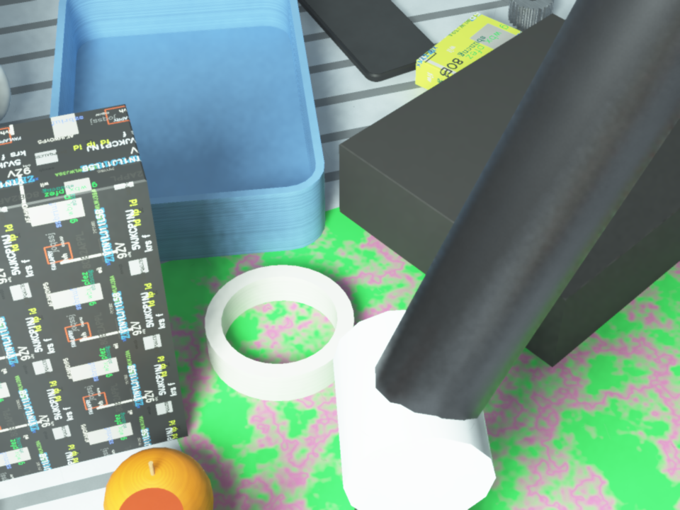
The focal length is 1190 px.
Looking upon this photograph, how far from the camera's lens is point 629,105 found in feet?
1.27

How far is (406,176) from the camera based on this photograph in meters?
0.81

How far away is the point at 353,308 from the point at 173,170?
7.68 inches

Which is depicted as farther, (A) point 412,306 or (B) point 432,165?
(B) point 432,165

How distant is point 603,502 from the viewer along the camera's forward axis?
0.71m

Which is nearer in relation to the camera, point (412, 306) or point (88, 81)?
point (412, 306)

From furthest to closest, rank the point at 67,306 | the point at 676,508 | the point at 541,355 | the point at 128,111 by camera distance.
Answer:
the point at 128,111, the point at 541,355, the point at 676,508, the point at 67,306

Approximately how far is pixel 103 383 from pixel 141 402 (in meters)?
0.03

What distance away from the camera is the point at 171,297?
823mm

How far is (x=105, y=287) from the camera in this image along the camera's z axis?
24.79 inches

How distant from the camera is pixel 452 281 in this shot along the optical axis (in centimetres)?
46.1

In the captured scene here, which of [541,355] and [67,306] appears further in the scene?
[541,355]

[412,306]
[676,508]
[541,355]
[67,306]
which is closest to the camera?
[412,306]

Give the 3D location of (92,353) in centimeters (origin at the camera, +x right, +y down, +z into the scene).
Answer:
(-13.8, 5.5, 66.2)

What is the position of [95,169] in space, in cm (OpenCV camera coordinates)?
(-12.2, -4.3, 59.2)

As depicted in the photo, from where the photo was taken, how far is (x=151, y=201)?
0.81 meters

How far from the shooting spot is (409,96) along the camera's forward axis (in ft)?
3.21

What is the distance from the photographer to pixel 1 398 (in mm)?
666

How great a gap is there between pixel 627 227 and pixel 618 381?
100 millimetres

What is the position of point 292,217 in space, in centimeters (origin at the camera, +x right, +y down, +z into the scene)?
(-3.3, -2.7, 83.2)

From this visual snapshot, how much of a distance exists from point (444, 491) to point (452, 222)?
0.942 ft

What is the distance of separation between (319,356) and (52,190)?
0.773 feet

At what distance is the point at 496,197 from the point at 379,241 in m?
0.43
